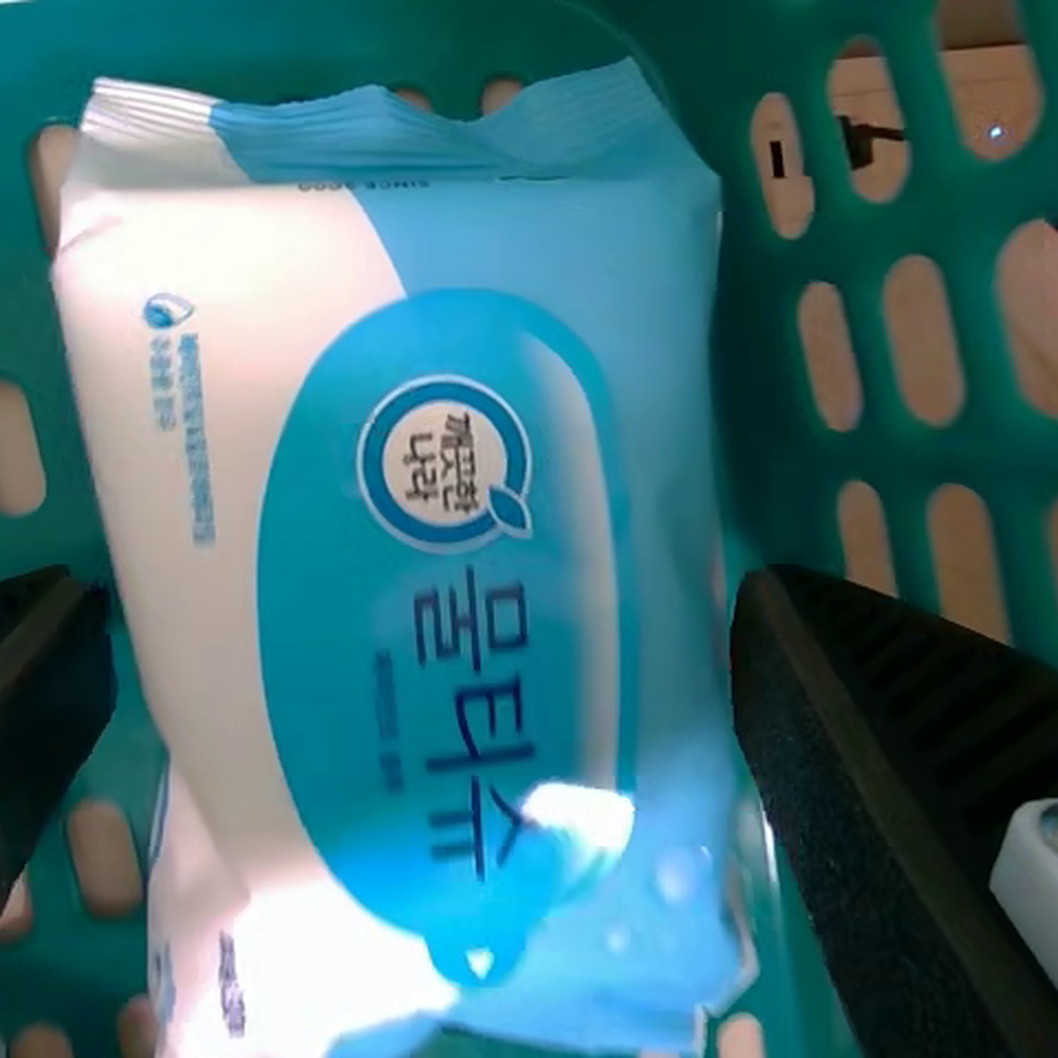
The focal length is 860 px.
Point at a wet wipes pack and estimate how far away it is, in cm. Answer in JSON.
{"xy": [389, 347], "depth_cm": 10.2}
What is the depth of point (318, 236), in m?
0.101
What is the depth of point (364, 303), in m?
0.102
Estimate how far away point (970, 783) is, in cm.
7.5
